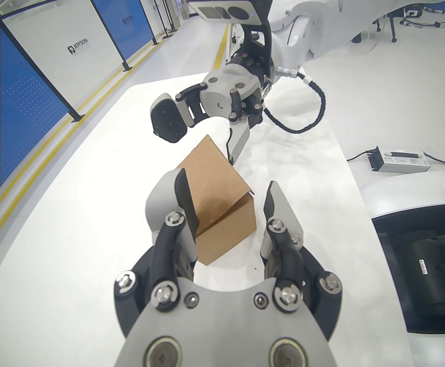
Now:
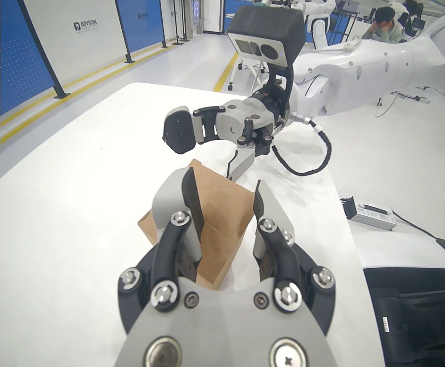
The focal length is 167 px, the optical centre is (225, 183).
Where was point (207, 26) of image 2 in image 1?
[191, 9]
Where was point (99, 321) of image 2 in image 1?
hidden
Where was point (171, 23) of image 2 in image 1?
[156, 17]
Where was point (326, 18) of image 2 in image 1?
out of view
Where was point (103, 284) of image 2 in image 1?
[139, 248]
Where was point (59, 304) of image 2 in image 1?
[110, 268]
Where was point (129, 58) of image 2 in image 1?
[126, 66]
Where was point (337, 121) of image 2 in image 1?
[350, 70]
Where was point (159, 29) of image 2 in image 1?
[145, 27]
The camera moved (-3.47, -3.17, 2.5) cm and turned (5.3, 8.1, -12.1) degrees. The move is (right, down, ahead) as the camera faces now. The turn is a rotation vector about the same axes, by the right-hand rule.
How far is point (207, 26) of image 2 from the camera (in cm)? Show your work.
Match in image 1: (191, 9)
Lens distortion: too large to triangulate
Depth ≈ 451.9 cm
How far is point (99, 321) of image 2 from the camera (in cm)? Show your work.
Match in image 1: hidden, so can't triangulate
Depth ≈ 15.6 cm
